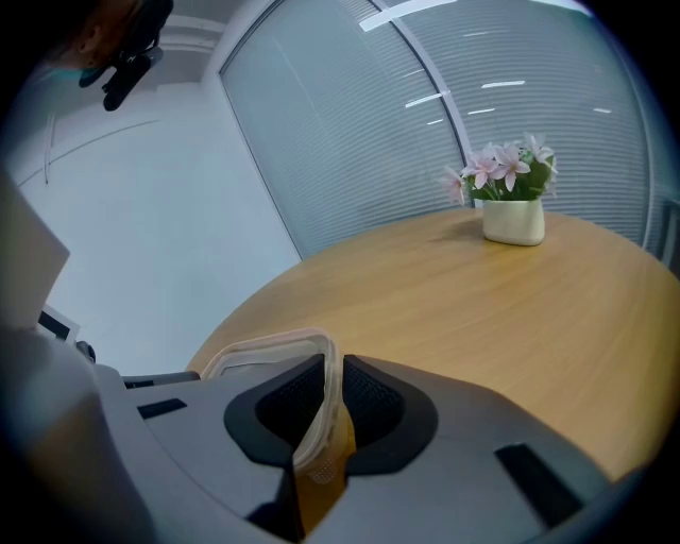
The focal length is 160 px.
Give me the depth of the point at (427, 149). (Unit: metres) 0.474 m
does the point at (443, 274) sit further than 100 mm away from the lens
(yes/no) yes
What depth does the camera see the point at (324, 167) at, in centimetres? 68.8 cm
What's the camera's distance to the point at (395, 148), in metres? 0.523 m
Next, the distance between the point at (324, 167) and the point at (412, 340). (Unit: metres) 0.806 m
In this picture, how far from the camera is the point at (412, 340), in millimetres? 142 mm
